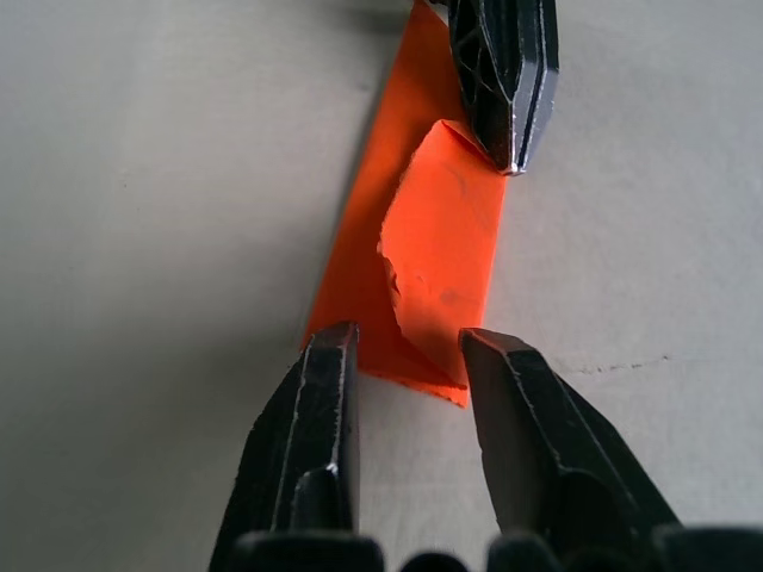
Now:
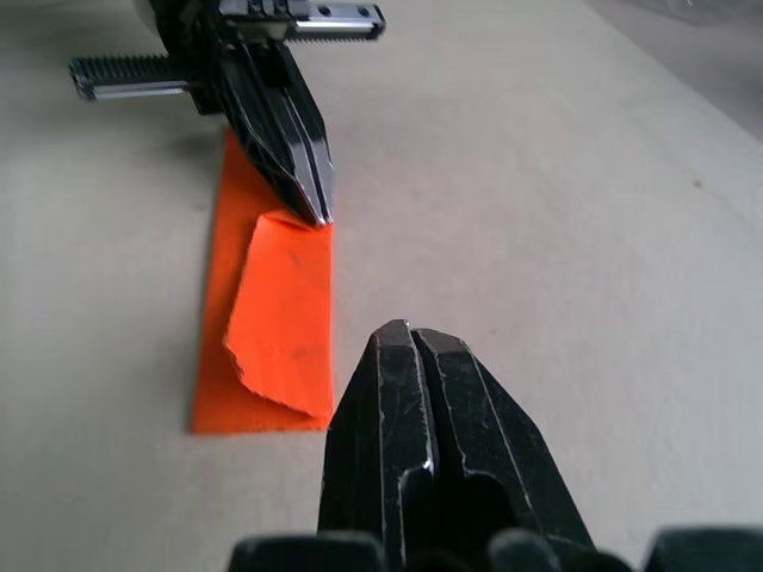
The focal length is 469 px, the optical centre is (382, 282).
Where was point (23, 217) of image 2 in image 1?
[163, 23]
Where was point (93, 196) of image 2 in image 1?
[246, 27]
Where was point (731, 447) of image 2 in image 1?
out of view
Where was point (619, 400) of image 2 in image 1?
out of view
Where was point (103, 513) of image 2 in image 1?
[180, 408]
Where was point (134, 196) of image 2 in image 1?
[291, 44]
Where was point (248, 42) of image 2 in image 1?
out of view
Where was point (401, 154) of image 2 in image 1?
[598, 109]
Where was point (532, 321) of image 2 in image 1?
[711, 360]
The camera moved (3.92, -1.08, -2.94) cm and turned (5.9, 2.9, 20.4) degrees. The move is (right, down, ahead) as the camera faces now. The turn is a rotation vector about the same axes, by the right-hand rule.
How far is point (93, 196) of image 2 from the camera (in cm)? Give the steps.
Same point in image 1: (246, 27)
Lens distortion: small
Corrected for the turn = (246, 27) rotated by (-5.9, -2.9, -20.4) degrees = (156, 146)
Shift in x = 156 - 93 = 63 px
Pixels from centre = 156 - 382 = -226 px
Depth = (focal length * move right - pixels from centre * move ahead) / shift = (469 * 3.92 - (-226) * (-2.94)) / 63 = (1838.48 - 664.44) / 63 = 1174.04 / 63 = 18.6 cm
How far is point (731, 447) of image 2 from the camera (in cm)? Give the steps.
Same point in image 1: out of view, so can't triangulate
Depth by eye ≈ 14.2 cm
